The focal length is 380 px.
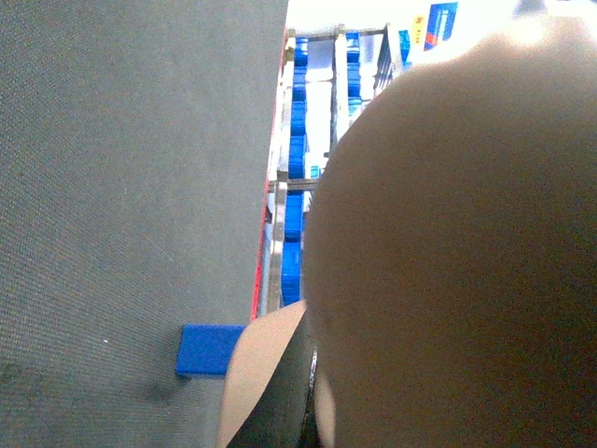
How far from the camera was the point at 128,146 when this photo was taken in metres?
0.267

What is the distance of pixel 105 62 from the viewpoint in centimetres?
24.2

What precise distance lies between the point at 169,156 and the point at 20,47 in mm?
149

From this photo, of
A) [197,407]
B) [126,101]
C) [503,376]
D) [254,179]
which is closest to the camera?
[503,376]

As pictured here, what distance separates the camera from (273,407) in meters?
0.074

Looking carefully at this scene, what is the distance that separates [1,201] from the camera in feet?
0.568

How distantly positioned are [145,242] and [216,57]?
27.0 centimetres

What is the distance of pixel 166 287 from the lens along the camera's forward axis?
1.055 feet

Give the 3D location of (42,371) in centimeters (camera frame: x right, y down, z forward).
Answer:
(-13.9, 7.3, 19.7)

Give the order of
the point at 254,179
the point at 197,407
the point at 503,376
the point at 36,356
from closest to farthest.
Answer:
the point at 503,376, the point at 36,356, the point at 197,407, the point at 254,179

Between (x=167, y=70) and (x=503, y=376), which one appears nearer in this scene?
(x=503, y=376)

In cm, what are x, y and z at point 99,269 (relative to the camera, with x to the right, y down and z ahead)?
(-13.2, 2.3, 23.8)

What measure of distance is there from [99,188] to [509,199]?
0.248 metres

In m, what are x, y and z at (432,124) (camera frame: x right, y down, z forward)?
(0.018, -0.015, 0.053)

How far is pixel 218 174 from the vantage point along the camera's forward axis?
1.497 feet

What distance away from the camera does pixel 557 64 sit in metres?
0.049

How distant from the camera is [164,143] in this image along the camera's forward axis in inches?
12.58

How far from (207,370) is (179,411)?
5.3cm

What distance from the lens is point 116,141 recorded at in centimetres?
25.3

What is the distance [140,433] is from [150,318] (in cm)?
8.6

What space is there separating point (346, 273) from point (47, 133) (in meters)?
0.208

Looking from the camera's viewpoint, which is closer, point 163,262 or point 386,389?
point 386,389
